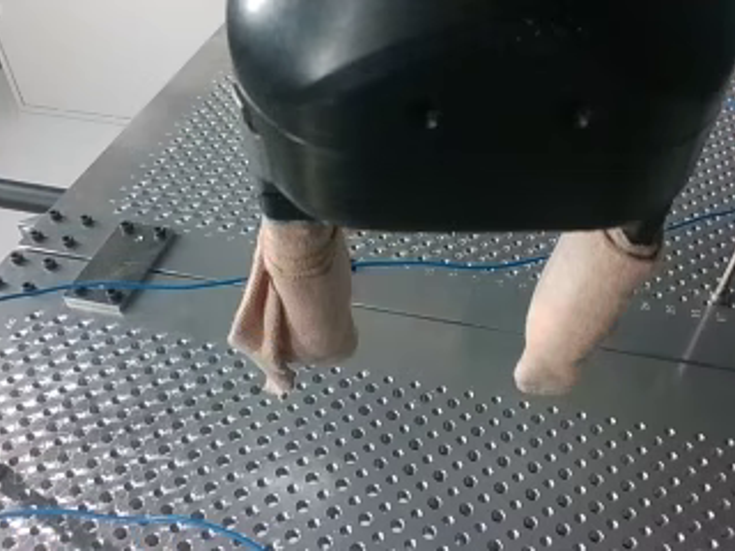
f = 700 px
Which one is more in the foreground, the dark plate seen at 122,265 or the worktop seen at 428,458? the worktop
